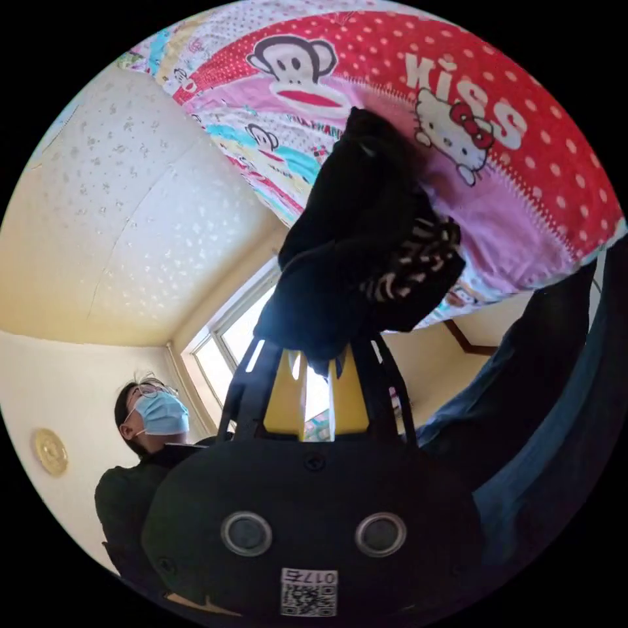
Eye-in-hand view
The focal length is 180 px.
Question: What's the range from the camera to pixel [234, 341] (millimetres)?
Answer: 2043mm

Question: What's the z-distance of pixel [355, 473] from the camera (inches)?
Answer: 1.6in

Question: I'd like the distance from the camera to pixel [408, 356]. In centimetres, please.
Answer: 149.2cm

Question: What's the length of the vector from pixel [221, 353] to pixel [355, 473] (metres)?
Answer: 2.288m

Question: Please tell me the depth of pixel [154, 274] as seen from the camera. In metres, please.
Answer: 1.171m

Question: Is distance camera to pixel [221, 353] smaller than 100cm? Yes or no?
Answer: no

